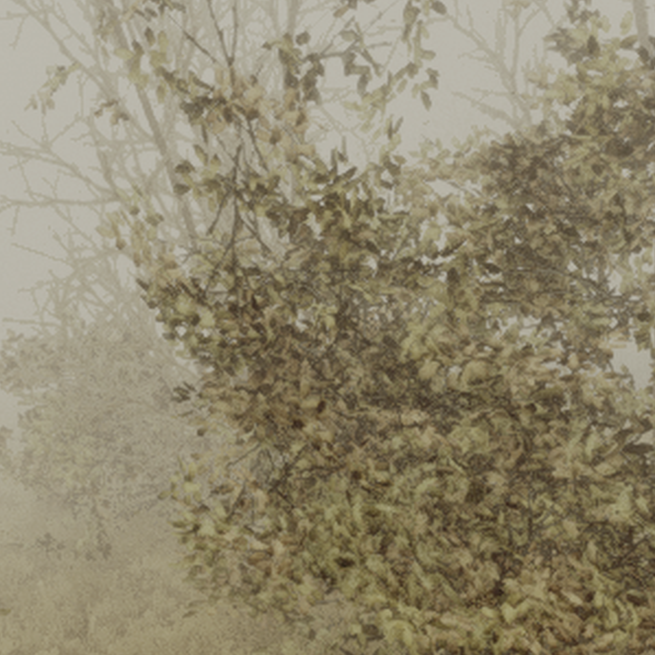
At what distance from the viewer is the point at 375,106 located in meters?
4.32

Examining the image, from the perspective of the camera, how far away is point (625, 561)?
201 inches

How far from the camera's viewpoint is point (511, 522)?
15.3ft

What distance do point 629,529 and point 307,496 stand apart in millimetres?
2099

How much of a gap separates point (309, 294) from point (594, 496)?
224 centimetres

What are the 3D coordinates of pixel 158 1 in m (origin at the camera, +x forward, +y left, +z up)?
(3.74, 0.92, 1.74)

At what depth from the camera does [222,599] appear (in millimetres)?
5156

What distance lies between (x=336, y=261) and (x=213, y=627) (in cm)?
448

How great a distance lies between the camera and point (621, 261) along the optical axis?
16.6ft

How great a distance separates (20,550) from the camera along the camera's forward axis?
32.6 ft

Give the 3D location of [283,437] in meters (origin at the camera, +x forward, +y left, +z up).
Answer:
(4.74, 0.32, -0.75)

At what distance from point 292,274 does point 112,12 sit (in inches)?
128

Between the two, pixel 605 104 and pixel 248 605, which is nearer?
pixel 605 104

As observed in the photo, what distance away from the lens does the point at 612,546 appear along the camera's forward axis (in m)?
4.89

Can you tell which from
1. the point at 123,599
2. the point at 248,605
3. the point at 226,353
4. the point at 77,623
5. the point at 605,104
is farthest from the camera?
the point at 123,599

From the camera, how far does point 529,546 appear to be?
178 inches

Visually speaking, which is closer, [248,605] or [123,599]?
[248,605]

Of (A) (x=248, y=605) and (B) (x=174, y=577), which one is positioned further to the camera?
(B) (x=174, y=577)

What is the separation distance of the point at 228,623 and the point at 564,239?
5343 millimetres

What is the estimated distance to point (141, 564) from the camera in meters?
9.13

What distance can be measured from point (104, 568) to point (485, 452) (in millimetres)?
6994

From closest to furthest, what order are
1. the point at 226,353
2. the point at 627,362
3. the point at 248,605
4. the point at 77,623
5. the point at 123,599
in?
the point at 226,353
the point at 248,605
the point at 77,623
the point at 123,599
the point at 627,362

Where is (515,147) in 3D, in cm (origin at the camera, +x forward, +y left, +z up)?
(434, -108, 105)
